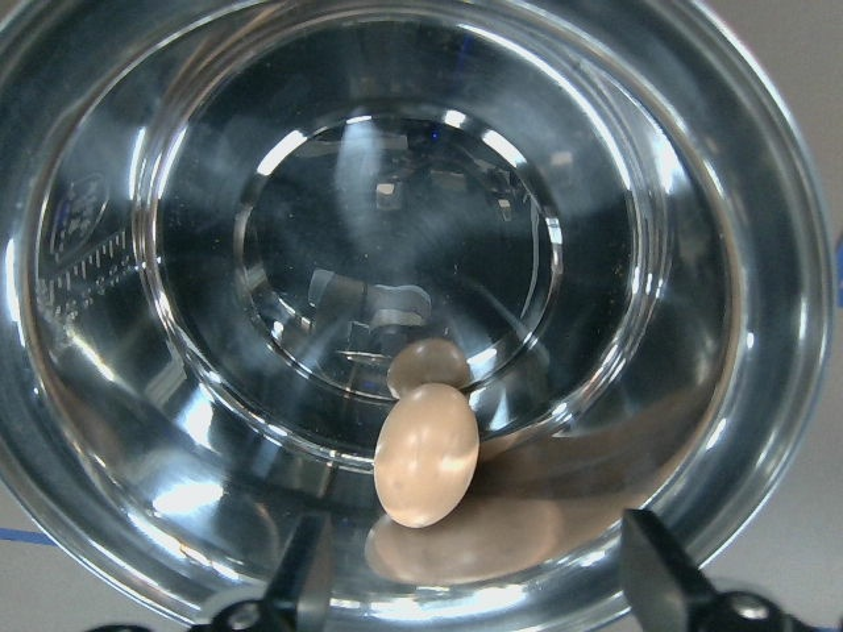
The Euclidean distance from the gripper fingertips to the egg seen at (428, 440) is 9 cm.
